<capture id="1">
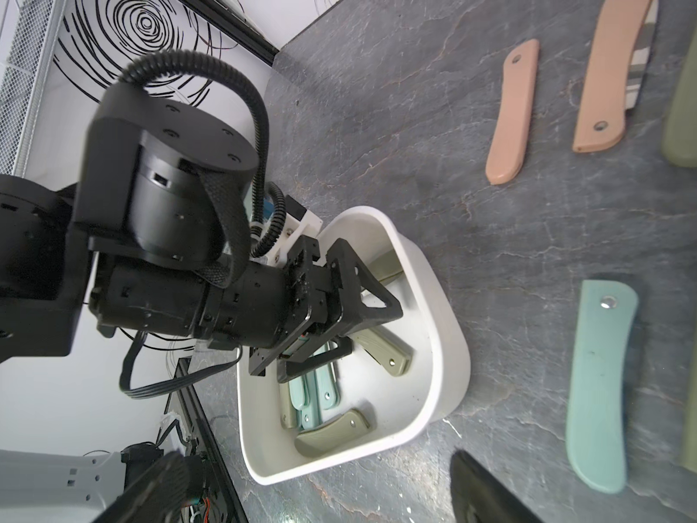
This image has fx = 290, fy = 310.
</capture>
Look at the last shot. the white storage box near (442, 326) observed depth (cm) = 18
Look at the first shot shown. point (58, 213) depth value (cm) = 14
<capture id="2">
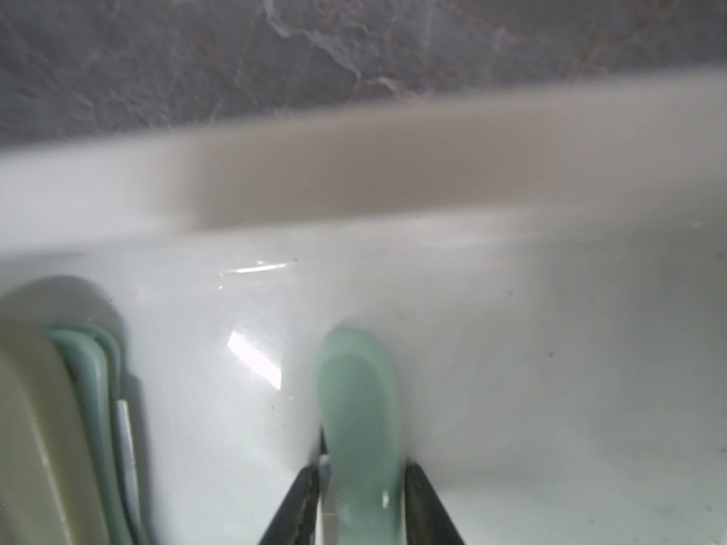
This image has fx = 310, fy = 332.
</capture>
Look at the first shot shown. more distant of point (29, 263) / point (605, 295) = point (605, 295)
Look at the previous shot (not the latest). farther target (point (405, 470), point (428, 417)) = point (405, 470)
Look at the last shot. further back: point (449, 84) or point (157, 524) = point (157, 524)
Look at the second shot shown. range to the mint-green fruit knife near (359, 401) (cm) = 9
